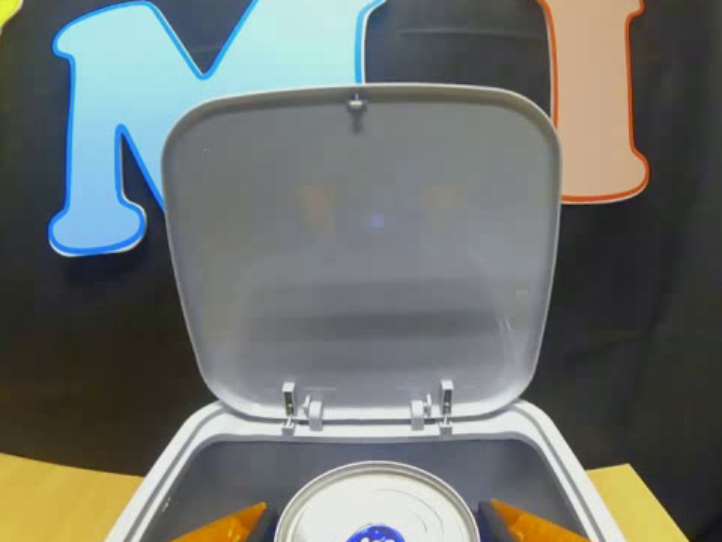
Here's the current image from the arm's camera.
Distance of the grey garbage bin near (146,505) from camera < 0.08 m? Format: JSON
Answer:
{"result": false}
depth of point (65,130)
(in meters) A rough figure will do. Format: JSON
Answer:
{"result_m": 0.41}
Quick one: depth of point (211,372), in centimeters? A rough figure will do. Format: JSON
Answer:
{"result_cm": 27}
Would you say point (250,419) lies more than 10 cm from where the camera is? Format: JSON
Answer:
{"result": true}
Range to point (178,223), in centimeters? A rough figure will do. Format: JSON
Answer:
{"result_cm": 23}
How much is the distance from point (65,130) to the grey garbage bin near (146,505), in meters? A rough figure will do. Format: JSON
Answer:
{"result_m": 0.43}
